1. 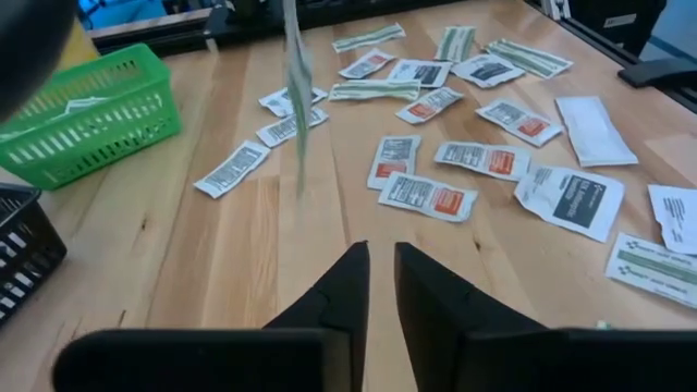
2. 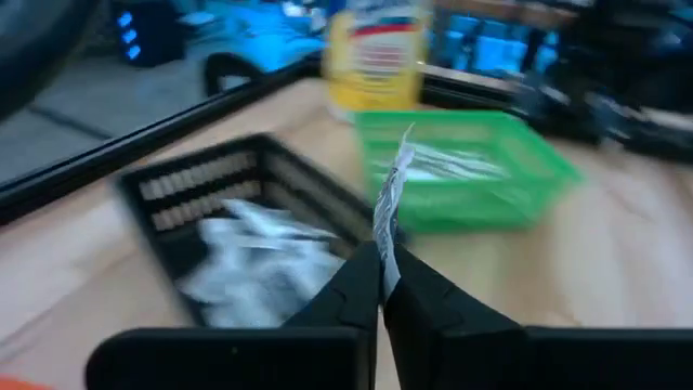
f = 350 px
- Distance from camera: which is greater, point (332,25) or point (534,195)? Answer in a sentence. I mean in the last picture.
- I'd go with point (332,25).
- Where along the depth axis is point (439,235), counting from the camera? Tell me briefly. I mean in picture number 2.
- Roughly 276 mm from the viewpoint.
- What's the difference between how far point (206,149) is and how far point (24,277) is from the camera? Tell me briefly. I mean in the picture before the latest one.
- Close to 100 mm.
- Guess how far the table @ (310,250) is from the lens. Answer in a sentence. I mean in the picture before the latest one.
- The table @ (310,250) sits about 224 mm away.
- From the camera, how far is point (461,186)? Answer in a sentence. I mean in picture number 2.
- Its depth is about 243 mm.
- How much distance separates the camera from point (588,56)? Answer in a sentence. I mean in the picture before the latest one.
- That's 342 mm.
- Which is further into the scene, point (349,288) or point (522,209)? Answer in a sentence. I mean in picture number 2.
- Point (522,209) sits farther back.
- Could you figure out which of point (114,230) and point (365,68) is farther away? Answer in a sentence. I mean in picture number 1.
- Point (365,68) is deeper.
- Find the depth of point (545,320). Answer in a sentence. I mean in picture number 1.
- That's 174 mm.
